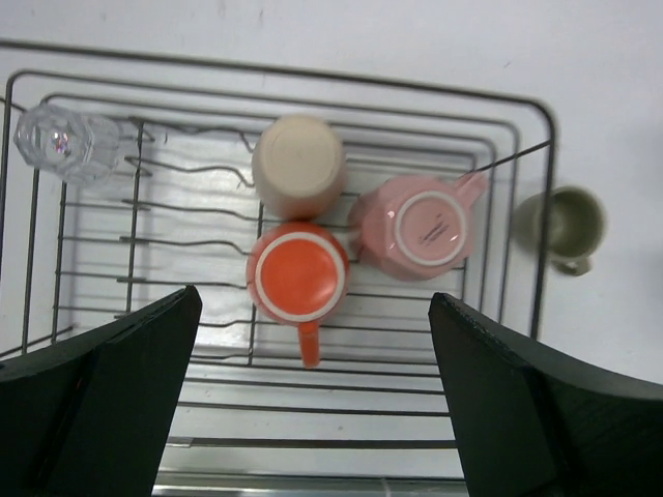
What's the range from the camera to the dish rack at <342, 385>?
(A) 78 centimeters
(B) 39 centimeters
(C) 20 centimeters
(B)

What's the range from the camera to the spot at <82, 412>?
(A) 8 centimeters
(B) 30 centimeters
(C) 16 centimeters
(A)

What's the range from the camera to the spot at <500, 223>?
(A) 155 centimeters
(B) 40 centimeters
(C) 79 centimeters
(B)

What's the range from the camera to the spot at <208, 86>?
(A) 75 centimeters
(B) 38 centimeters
(B)

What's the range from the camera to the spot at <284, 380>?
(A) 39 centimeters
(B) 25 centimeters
(A)

